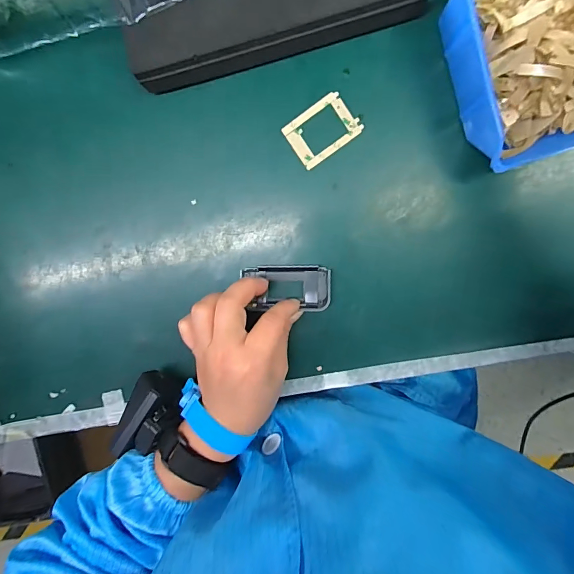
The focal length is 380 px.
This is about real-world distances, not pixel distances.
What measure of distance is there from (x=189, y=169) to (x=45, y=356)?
224 mm

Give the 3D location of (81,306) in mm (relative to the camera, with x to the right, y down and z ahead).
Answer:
(-190, 18, 350)

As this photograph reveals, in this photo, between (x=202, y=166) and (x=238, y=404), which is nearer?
(x=238, y=404)

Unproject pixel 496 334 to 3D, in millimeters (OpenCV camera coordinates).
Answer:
(176, 40, 320)

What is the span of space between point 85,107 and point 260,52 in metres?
0.16

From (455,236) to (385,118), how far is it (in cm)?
11.2

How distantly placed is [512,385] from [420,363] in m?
0.93

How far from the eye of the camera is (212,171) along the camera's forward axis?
0.32 metres

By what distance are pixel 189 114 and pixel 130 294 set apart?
0.16m

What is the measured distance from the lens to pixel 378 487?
0.23m

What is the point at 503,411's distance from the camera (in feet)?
3.53

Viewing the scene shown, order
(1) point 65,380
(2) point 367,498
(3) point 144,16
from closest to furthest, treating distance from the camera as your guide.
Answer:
(2) point 367,498 < (3) point 144,16 < (1) point 65,380

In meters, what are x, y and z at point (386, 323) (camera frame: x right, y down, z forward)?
(0.087, 0.032, 0.331)

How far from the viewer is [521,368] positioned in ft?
3.50

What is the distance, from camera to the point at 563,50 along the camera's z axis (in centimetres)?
23.4

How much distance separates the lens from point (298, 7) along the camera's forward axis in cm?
27.0

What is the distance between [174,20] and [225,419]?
30.0 centimetres

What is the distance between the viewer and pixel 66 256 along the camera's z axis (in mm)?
347

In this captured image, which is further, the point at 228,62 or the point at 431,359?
the point at 431,359

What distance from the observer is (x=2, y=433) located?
0.37 meters

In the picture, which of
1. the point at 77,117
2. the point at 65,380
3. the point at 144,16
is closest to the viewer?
the point at 144,16

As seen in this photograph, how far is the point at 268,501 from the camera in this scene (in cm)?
25.2
